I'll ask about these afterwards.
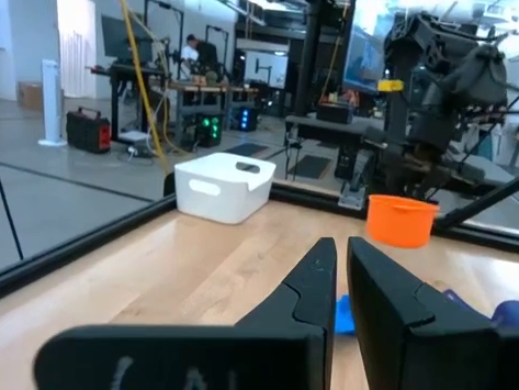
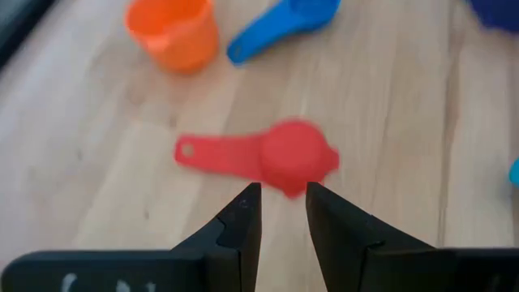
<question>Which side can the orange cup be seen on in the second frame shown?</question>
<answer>left</answer>
